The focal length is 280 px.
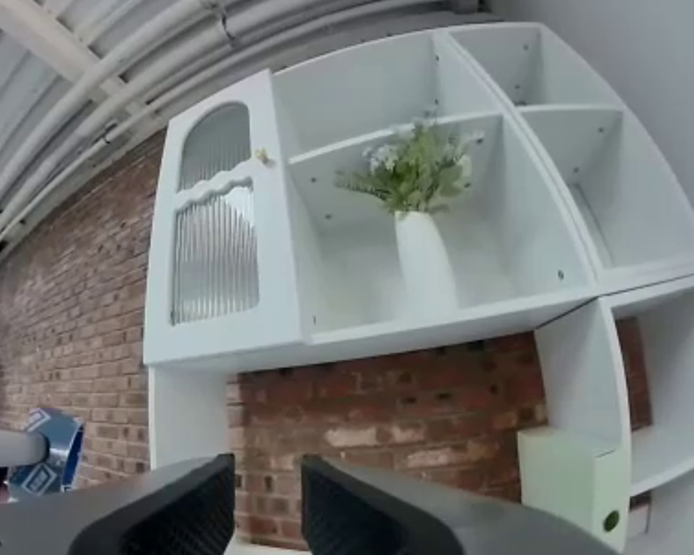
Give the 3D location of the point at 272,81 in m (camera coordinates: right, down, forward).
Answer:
(-0.148, -0.473, 0.597)

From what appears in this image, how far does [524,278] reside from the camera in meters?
0.53

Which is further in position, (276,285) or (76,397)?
(76,397)

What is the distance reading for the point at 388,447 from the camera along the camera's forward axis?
1.893ft

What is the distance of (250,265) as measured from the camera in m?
0.41

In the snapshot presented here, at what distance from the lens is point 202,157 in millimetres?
542

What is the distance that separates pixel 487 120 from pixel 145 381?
1.13 meters

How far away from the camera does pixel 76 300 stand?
3.045ft

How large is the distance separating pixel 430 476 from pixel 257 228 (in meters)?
0.63

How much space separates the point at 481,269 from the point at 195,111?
0.79m

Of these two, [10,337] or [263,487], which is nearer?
[263,487]

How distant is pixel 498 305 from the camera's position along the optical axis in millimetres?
354

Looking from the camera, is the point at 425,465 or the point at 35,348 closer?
the point at 425,465

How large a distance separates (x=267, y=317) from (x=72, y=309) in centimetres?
131.1

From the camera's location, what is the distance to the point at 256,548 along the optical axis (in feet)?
1.43

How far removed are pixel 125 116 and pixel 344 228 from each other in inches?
56.15

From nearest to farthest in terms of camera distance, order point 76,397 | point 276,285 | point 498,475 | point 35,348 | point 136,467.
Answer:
1. point 276,285
2. point 498,475
3. point 136,467
4. point 76,397
5. point 35,348

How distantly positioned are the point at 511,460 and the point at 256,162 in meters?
0.81

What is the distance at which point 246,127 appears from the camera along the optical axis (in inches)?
21.22

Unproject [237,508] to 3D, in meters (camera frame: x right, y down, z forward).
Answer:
(-0.259, 0.617, 0.545)

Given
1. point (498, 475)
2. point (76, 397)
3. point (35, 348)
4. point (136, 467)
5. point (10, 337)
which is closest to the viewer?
point (498, 475)

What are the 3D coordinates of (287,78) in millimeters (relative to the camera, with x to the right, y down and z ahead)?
(-119, -501, 628)

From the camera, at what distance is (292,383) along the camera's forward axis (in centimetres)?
65.7
